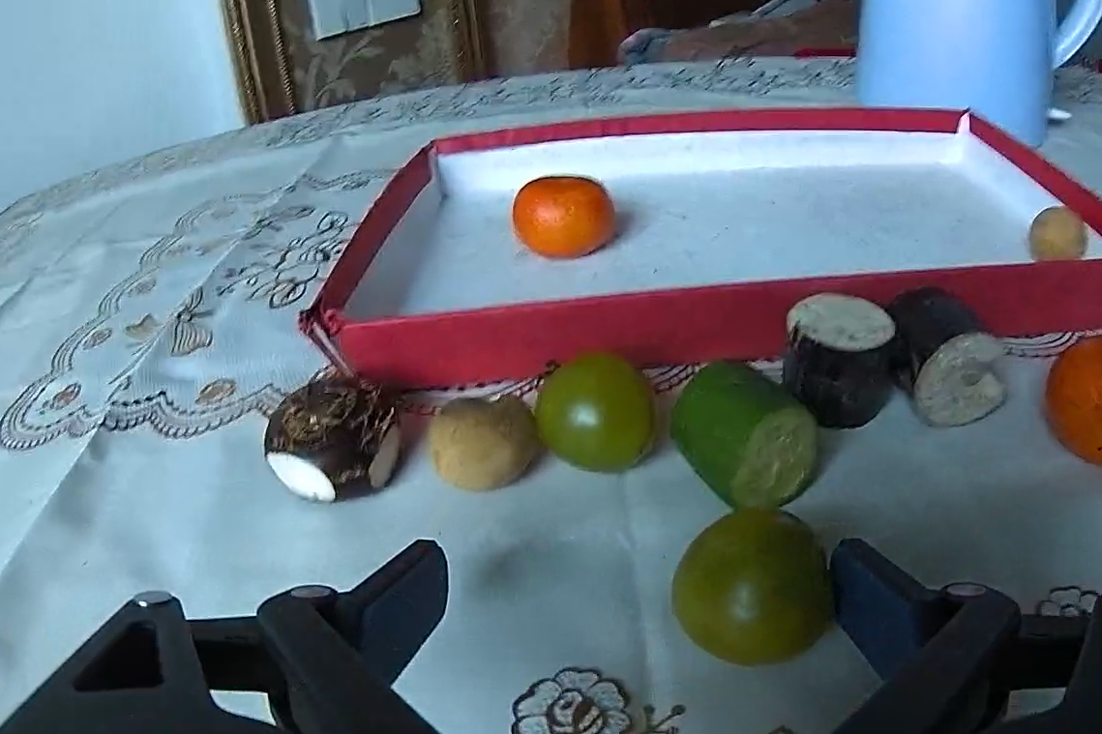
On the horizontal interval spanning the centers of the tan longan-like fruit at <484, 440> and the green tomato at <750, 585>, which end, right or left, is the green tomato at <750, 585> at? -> right
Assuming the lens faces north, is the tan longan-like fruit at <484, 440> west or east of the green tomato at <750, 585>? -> west
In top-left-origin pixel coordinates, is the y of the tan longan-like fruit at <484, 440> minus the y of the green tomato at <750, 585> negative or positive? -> negative
